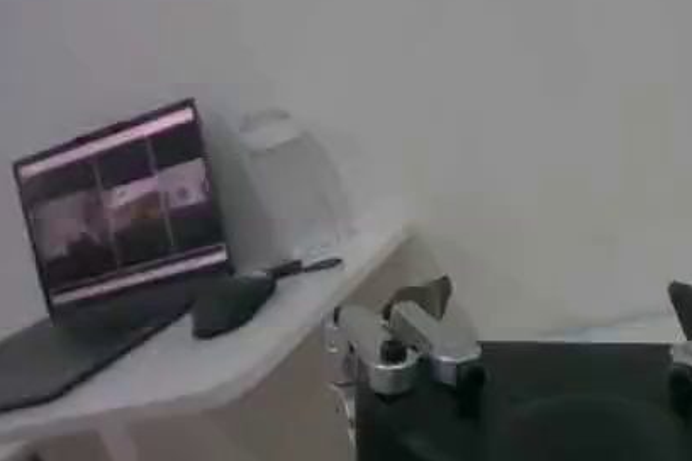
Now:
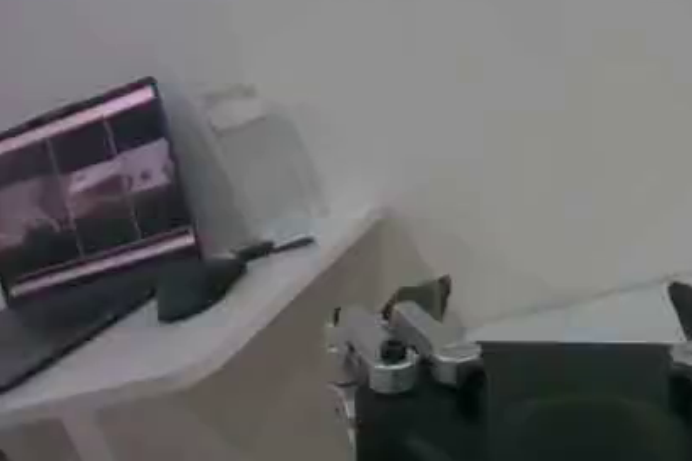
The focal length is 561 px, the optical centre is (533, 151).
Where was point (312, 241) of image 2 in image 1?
[340, 261]
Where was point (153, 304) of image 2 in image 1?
[188, 319]
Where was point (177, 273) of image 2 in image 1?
[210, 289]
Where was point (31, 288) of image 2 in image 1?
[72, 299]
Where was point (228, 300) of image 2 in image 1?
[260, 318]
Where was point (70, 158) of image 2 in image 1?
[112, 174]
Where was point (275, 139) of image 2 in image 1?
[306, 160]
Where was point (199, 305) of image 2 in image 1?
[232, 322]
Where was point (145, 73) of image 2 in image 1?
[183, 94]
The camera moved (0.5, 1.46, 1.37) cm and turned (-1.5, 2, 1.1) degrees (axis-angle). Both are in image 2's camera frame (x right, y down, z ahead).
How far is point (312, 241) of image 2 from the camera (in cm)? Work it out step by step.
In image 1: (340, 261)
Lens distortion: small
Without the rotation = (340, 261) rotated by (1.5, -2, -1.1) degrees = (321, 251)
Disparity in y = 251 - 241 = 10 px
Pixels from centre = 251 - 151 = 100 px
Depth = (focal length × move down - pixels from centre × move ahead) / disparity = (561 × 1.46 - 100 × 1.37) / 10 = (819.06 - 137) / 10 = 682.06 / 10 = 68.2 cm
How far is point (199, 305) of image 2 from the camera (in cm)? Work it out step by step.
In image 1: (232, 322)
Lens distortion: small
Without the rotation = (232, 322) rotated by (1.5, -2, -1.1) degrees = (212, 315)
Disparity in x = 212 - 199 = 13 px
Pixels from centre = 212 - 533 = -321 px
Depth = (focal length × move right - pixels from centre × move ahead) / disparity = (561 × 0.5 - (-321) × 1.37) / 13 = (280.5 - (-439.77)) / 13 = 720.27 / 13 = 55.4 cm
